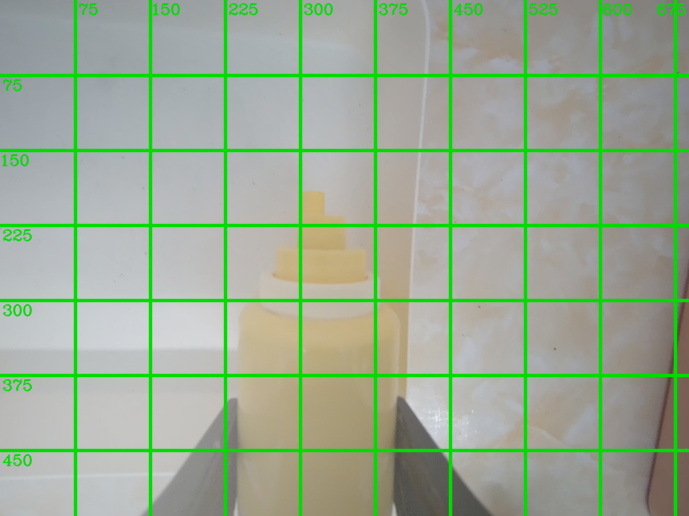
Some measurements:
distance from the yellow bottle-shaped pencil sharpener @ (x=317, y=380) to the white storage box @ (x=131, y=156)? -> 5.2 in
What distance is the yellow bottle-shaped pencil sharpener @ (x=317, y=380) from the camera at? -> 2.6 in
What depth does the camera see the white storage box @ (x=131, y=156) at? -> 4.9 in
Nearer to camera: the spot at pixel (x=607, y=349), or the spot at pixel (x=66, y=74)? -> the spot at pixel (x=66, y=74)
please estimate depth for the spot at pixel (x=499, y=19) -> 6.0 in
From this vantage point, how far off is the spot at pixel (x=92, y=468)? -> 5.4 in
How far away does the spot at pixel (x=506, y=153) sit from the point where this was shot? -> 6.3 in
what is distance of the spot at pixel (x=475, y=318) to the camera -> 6.5 in
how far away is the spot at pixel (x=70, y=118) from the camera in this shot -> 4.7 in
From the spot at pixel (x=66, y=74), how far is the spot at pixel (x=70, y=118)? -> 0.7 in
